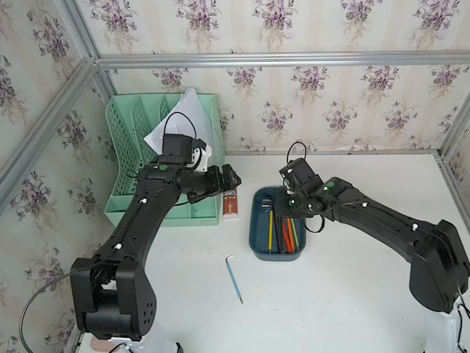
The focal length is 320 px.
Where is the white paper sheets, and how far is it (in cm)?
(188, 117), 75.5 cm
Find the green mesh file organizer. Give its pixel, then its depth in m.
(130, 117), 0.975 m
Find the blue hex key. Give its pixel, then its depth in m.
(230, 274), 0.924 m
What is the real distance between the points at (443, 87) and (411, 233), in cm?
75.6
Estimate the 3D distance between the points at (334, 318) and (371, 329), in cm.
9.8
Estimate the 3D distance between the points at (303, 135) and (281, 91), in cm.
20.3
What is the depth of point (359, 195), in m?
0.627
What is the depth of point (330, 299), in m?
0.870
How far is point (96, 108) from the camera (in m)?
0.975
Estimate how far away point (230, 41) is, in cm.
95.5
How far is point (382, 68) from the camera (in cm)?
103.1
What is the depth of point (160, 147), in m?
0.903
